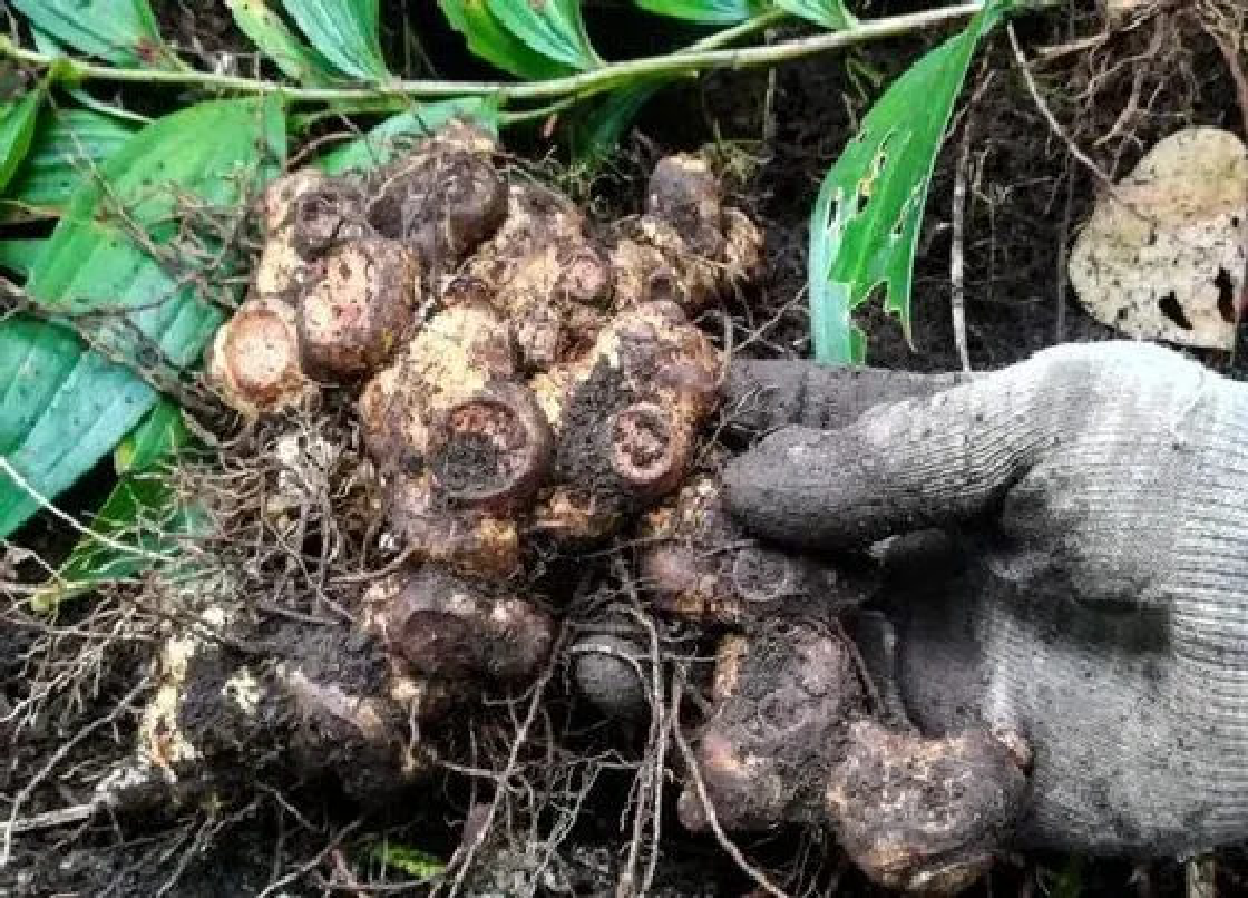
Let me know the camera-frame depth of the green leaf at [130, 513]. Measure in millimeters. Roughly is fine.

513 mm

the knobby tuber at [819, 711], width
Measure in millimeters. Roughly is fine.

55 mm

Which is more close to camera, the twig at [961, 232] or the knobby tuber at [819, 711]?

the knobby tuber

